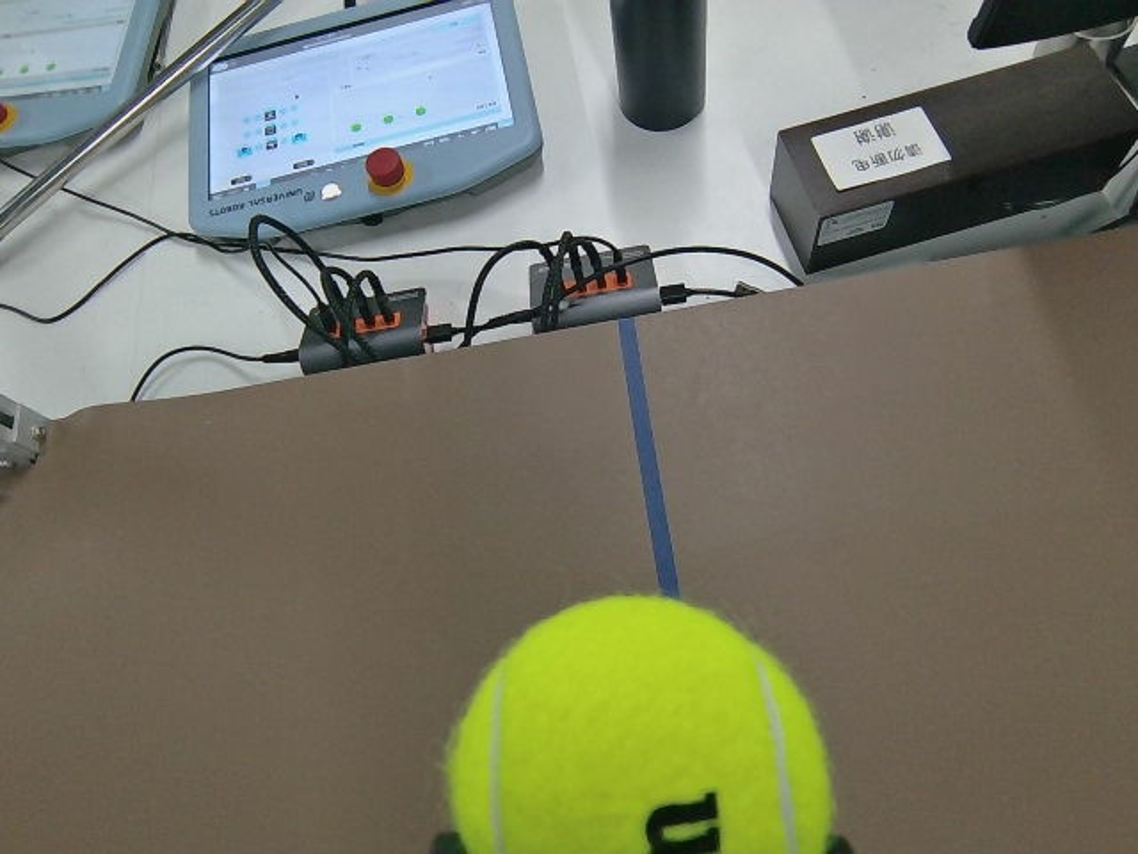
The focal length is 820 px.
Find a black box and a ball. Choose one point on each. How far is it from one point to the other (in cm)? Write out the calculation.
Black box: at (1037, 132), depth ≈ 55.2 cm
Ball: at (633, 728), depth ≈ 14.1 cm
Gap across the image ≈ 39.4 cm
Depth gap = 55.2 − 14.1 = 41.1 cm
Straight-line distance = √(gap across the image² + depth gap²) = √(39.4² + 41.1²) = 56.9 cm
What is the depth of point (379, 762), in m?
0.42
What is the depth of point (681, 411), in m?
0.47
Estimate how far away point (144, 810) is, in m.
0.42
